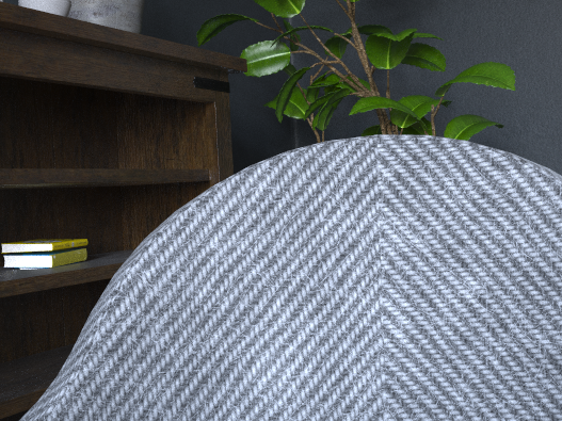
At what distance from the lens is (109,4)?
2.45 meters

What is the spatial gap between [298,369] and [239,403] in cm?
6

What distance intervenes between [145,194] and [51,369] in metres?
0.75

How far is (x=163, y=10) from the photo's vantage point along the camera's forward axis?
3320 mm

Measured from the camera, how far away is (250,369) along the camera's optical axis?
2.60ft

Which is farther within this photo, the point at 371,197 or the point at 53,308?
the point at 53,308

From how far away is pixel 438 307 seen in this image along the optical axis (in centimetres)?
79

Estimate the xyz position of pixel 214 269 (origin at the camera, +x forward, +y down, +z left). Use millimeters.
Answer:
(793, 49, 54)

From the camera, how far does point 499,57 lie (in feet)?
12.6

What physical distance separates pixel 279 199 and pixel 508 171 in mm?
196

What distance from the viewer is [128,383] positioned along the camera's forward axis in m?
0.75

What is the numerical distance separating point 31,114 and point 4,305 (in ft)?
1.70

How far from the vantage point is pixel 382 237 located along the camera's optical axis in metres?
0.81

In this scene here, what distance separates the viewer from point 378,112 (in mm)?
2936

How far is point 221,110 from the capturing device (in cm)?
278

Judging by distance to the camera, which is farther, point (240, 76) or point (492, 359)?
point (240, 76)

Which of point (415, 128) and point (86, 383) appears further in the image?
point (415, 128)

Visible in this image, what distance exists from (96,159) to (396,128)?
90 cm

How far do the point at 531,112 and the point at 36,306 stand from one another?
7.04 feet

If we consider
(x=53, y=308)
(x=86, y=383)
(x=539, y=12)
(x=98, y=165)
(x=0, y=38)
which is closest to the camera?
(x=86, y=383)

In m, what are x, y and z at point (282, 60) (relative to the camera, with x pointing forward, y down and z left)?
(3.09, -0.49, 0.00)

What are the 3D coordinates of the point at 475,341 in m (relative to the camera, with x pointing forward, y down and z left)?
(0.77, 0.11, -0.16)

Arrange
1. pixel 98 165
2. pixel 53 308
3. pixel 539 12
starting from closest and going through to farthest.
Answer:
pixel 53 308 < pixel 98 165 < pixel 539 12
